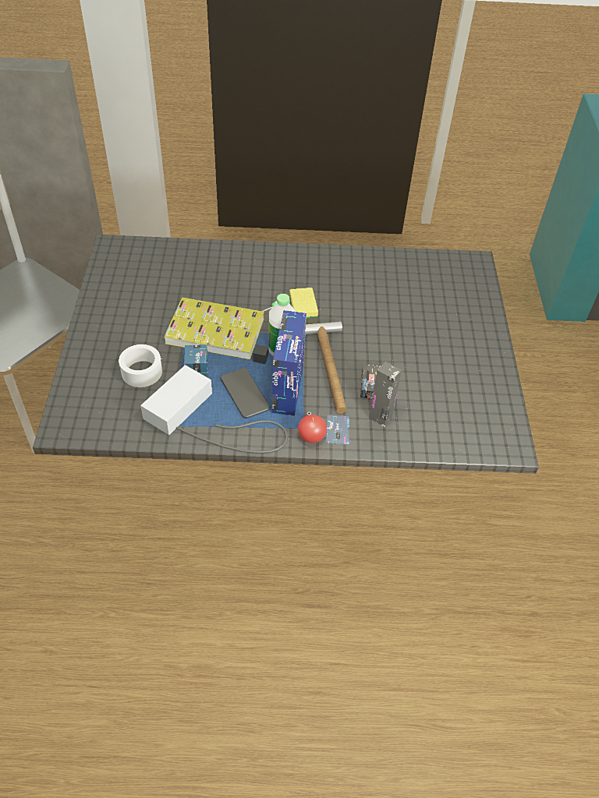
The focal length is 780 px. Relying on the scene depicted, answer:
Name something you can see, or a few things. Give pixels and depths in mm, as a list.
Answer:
- box [384,393]: 1803 mm
- book [215,327]: 2045 mm

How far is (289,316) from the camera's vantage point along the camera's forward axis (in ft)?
6.044

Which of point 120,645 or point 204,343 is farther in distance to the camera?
point 120,645

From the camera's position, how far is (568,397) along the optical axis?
3155 mm

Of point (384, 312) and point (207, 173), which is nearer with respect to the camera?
point (384, 312)

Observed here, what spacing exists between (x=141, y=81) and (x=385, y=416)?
1.741 metres

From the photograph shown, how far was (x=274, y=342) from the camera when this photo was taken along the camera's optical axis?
197.9cm

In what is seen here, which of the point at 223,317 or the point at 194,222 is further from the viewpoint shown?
the point at 194,222

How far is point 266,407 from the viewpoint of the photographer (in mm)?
1899

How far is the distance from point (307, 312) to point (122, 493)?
110.6 cm

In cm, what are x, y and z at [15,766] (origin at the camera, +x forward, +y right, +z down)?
(218.7, -80.1, 103.6)

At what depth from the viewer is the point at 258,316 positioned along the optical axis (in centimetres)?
207.9

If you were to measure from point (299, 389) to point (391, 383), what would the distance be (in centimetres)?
28.1

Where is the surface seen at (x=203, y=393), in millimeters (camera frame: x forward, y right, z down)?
(1896, -233, -12)

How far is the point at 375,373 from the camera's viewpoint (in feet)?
6.422

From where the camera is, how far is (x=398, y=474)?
9.451ft

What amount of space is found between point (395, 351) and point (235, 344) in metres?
0.419

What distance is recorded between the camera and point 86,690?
233.1 cm
